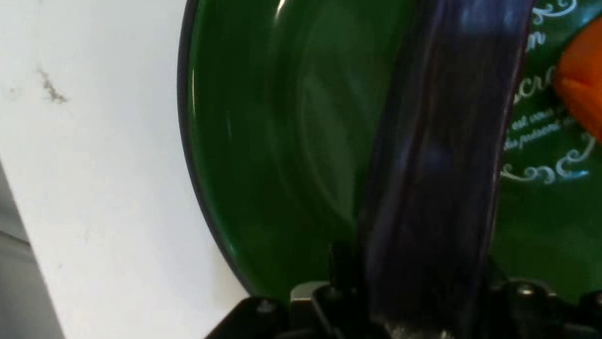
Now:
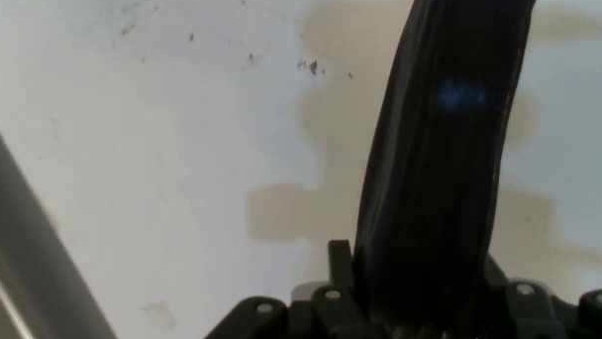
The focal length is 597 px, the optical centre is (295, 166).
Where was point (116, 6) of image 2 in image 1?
out of view
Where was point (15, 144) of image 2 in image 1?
out of view
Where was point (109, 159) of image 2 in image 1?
out of view
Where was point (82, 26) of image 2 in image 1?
out of view
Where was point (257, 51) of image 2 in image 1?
out of view
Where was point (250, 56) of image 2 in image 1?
out of view
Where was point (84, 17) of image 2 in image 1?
out of view
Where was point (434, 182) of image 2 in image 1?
moved
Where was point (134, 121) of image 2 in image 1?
out of view
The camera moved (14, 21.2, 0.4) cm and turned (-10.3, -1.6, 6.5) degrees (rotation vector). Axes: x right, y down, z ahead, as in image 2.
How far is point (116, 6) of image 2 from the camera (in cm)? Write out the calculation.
Same point in image 1: out of view, so can't triangulate
Depth by eye ≈ 29.1 cm
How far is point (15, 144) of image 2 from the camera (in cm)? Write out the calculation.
Same point in image 1: out of view, so can't triangulate
Depth by eye ≈ 33.4 cm
